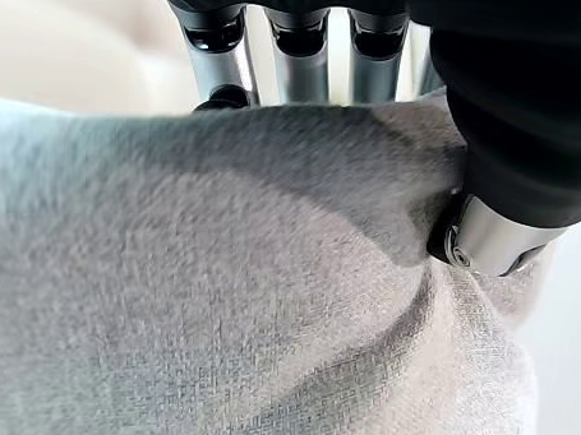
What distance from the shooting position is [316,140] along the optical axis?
0.09m

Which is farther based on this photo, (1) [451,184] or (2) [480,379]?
(2) [480,379]

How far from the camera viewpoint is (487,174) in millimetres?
71

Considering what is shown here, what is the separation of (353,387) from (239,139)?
6.1 centimetres

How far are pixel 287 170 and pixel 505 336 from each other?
0.265 feet

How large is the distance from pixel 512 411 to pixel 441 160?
8.1 cm

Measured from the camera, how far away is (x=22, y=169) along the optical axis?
0.09 meters

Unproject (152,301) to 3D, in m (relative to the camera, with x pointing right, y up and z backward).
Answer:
(-0.031, -0.019, -0.097)

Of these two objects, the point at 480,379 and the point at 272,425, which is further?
the point at 480,379

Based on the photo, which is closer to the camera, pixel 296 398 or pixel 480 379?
pixel 296 398

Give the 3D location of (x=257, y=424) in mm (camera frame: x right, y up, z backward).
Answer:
(-7, -43, -85)

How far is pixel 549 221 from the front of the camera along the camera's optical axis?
0.232ft

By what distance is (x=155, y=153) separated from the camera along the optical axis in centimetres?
9.9

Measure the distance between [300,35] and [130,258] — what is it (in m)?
0.08

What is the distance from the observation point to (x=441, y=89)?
0.285 feet

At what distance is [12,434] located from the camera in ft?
0.32

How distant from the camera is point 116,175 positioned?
100mm

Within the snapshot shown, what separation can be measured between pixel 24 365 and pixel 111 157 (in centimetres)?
5.2

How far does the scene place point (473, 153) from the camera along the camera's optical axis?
0.237 ft

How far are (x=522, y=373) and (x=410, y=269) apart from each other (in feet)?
0.19

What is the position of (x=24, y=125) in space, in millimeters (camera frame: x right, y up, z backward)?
(-57, 20, -94)
